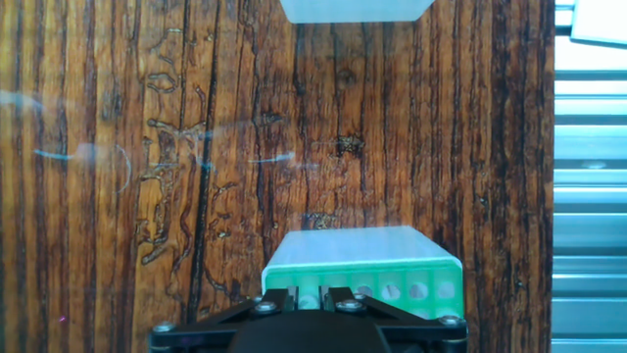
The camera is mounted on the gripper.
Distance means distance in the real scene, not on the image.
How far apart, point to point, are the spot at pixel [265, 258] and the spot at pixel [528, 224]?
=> About 24 centimetres.
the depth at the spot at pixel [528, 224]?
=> About 41 centimetres.
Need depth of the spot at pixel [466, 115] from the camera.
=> About 40 centimetres.
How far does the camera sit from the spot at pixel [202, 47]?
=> About 40 centimetres.
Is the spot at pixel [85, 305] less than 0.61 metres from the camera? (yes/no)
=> Yes.
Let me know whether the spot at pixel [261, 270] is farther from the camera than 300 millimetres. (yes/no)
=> Yes.
